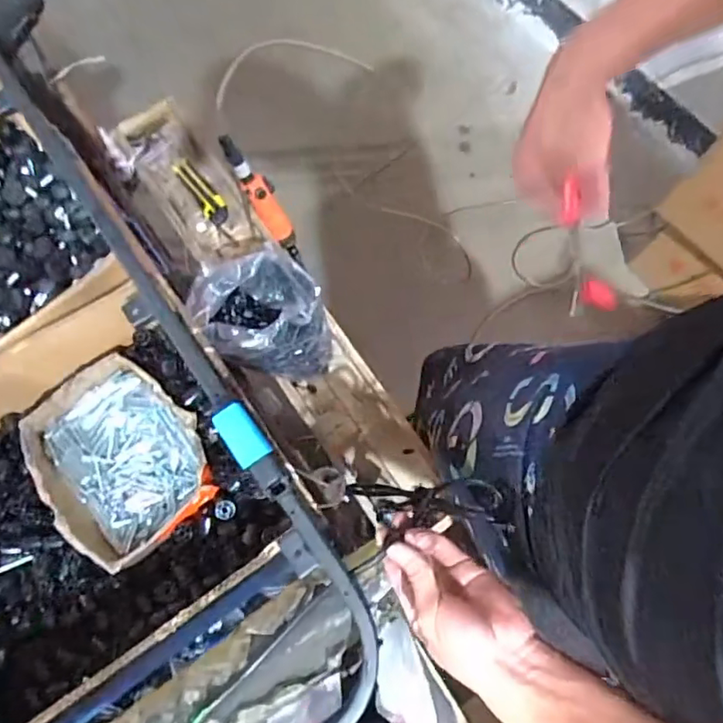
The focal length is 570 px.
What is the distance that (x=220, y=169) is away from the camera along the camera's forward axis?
3.126ft

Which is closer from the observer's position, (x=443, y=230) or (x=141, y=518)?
(x=141, y=518)

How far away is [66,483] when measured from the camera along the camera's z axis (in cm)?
64.7

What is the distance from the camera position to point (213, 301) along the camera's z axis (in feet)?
2.609

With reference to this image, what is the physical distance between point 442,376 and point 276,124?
1180 millimetres

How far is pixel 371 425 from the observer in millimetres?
870

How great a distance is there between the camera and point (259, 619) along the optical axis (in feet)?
1.654

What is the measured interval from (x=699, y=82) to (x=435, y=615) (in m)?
1.123

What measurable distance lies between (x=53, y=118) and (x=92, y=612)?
2.314 feet

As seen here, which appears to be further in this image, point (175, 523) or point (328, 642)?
point (175, 523)

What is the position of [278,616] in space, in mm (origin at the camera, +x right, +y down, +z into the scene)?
(-73, 222, 497)

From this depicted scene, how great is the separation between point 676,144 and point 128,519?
1.672 meters

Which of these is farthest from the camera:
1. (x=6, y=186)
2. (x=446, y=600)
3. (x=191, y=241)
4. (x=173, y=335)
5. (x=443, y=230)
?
(x=443, y=230)

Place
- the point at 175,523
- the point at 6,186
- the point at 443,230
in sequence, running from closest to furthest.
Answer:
the point at 175,523, the point at 6,186, the point at 443,230

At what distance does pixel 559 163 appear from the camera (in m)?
0.475

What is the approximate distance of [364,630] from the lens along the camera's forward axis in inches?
18.48

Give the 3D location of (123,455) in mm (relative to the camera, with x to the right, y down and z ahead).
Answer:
(-277, 109, 662)

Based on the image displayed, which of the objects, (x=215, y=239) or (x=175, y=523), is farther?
(x=215, y=239)

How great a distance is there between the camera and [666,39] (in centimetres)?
41.9

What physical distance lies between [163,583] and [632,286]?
1347 millimetres

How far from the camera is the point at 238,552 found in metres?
0.597

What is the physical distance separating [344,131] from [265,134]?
1.061 ft

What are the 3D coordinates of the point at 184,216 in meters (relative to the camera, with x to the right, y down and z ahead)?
(-0.304, -0.250, 0.981)
